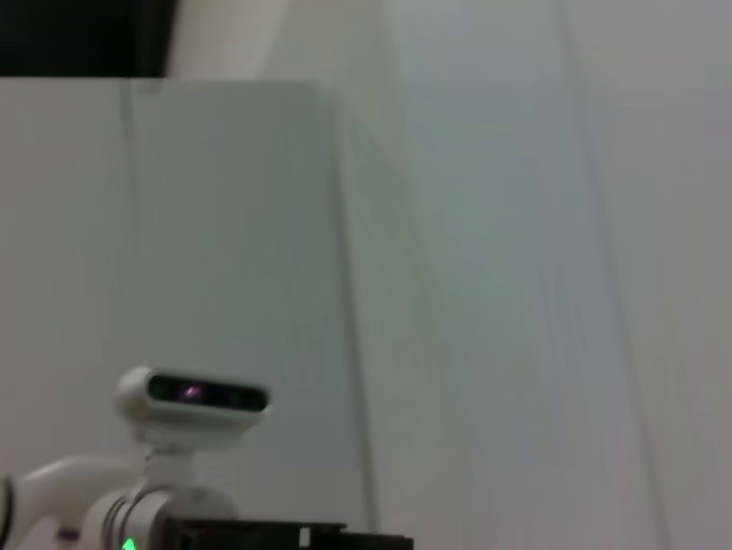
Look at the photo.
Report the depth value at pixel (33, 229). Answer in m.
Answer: Approx. 1.5 meters.
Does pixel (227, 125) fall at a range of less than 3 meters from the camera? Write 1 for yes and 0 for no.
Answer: 1
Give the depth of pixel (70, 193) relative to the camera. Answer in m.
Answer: Approx. 1.5 meters.
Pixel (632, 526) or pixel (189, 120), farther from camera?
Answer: Pixel (189, 120).
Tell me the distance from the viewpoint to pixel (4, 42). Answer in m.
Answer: Approx. 3.2 meters.
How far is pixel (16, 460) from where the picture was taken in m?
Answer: Approx. 1.4 meters.
